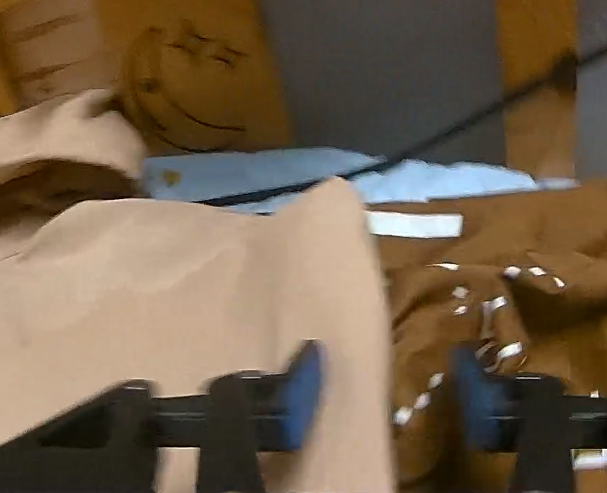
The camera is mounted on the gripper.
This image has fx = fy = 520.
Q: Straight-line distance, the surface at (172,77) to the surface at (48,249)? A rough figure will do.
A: Roughly 14 centimetres
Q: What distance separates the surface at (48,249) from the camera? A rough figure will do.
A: Roughly 27 centimetres
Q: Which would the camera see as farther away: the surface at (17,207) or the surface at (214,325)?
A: The surface at (17,207)
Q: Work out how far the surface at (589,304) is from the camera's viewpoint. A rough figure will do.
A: Roughly 15 centimetres
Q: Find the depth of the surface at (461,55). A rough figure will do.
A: Roughly 29 centimetres
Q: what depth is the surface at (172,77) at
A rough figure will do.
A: Roughly 34 centimetres
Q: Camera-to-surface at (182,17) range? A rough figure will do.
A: Roughly 31 centimetres
